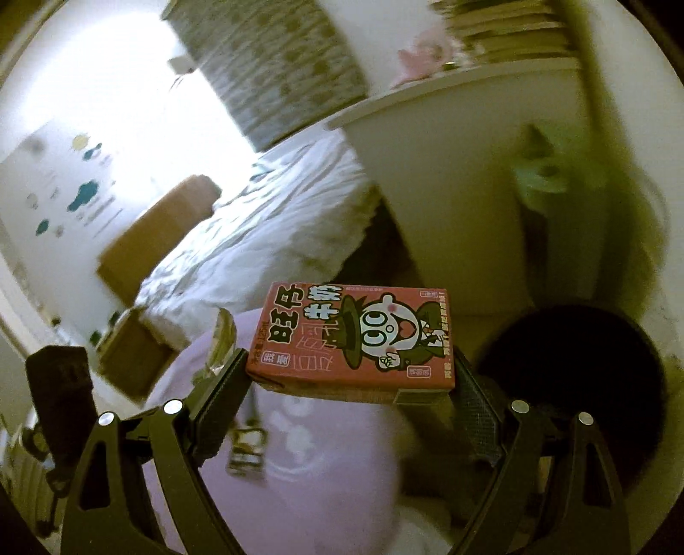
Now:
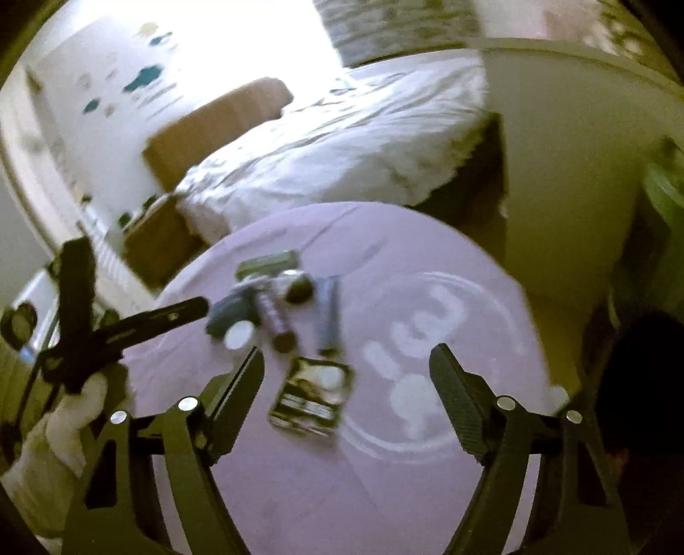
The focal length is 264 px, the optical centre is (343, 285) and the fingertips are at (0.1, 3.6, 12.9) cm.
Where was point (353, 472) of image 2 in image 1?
[275, 491]
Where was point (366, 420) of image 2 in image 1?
[277, 458]
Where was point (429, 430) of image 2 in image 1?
[308, 457]
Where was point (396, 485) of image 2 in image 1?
[297, 493]
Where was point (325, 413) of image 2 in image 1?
[255, 460]
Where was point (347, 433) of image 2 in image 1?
[269, 469]
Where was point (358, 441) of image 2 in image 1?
[275, 472]
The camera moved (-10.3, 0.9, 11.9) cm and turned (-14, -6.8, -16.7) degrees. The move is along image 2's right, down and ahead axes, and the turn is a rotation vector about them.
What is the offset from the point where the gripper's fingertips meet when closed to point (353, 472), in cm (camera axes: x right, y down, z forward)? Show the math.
Same point in image 1: (275, 491)
Lens distortion: too large to triangulate
Depth: about 14.6 cm
Right of the camera: about 0.6 cm
Down from the camera: about 12.7 cm
From the fingertips = (right, down, depth) - fingertips = (0.6, 12.7, 14.6) - (0.1, 3.6, 12.9) = (0.5, 9.1, 1.7) cm
Between the fingers? no
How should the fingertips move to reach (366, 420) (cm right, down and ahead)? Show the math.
Same point in image 1: (277, 458)
Lens distortion: too large to triangulate
Depth: about 17.0 cm
Right of the camera: about 1.6 cm
Down from the camera: about 9.6 cm
From the fingertips = (right, down, depth) - fingertips = (1.6, 9.6, 17.0) - (0.1, 3.6, 12.9) = (1.5, 6.0, 4.1) cm
Between the fingers? no
